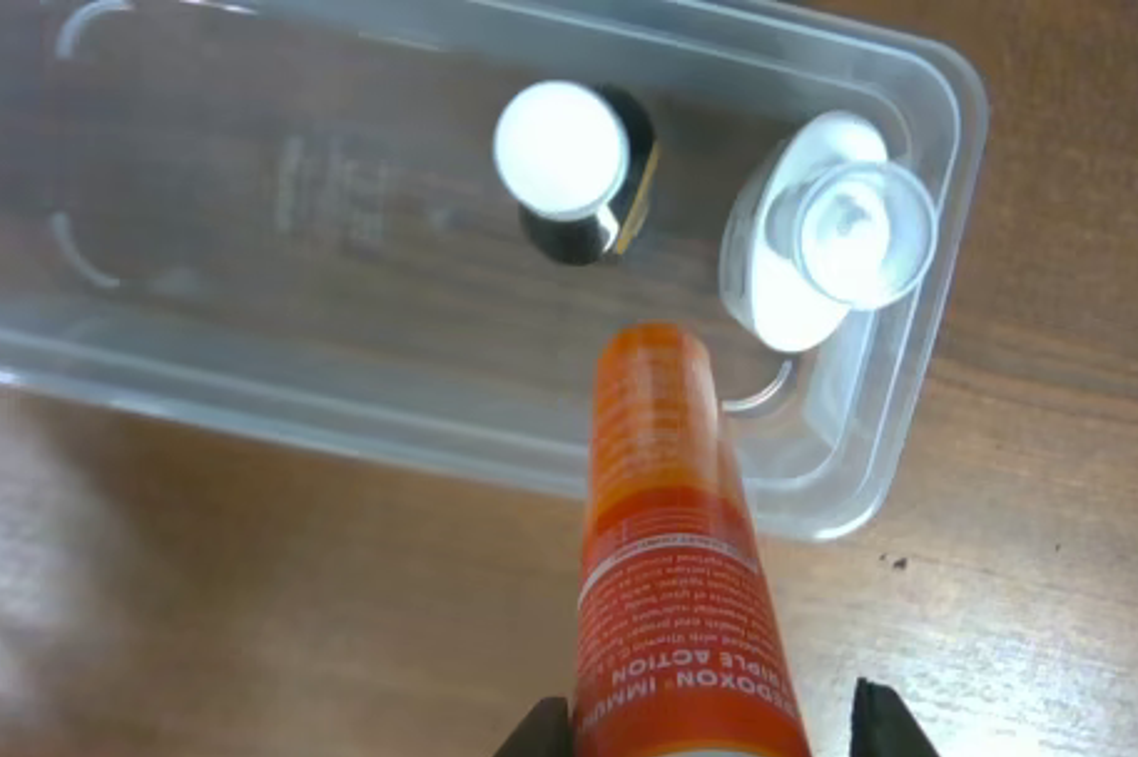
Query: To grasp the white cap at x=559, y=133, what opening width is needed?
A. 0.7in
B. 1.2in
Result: B
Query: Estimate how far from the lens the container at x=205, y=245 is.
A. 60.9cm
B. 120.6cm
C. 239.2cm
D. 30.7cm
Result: D
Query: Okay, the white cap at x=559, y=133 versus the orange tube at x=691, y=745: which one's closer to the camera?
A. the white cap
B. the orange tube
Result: B
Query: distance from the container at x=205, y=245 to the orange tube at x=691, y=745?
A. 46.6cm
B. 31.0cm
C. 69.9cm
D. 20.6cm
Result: B
